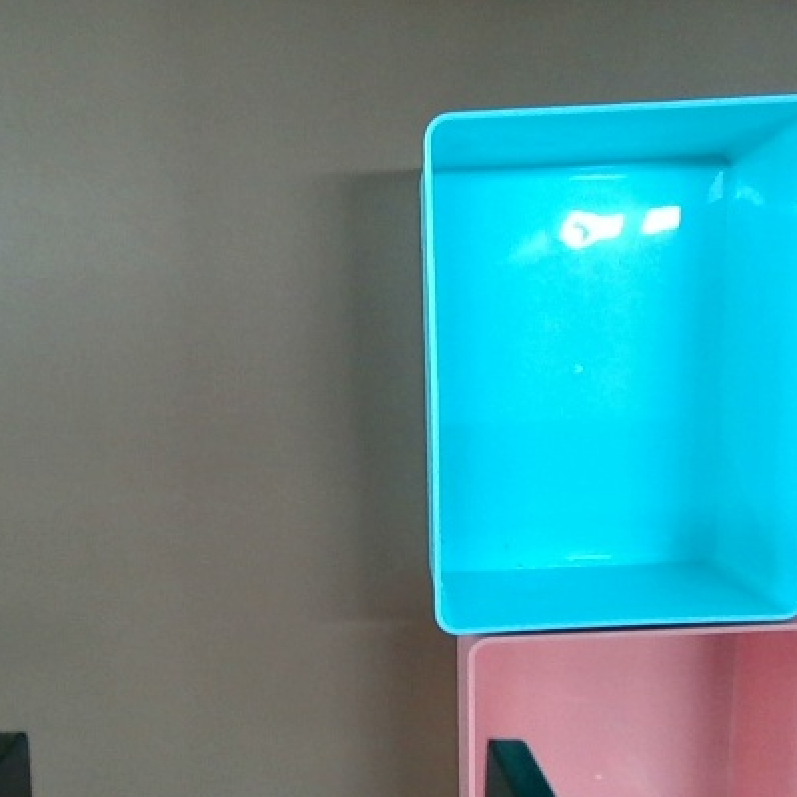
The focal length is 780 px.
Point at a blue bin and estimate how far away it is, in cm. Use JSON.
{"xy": [623, 255], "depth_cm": 55.5}
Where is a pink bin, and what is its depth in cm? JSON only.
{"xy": [677, 739], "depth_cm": 61.2}
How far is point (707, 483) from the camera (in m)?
0.581
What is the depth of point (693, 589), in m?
0.538
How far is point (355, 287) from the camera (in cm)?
56.2
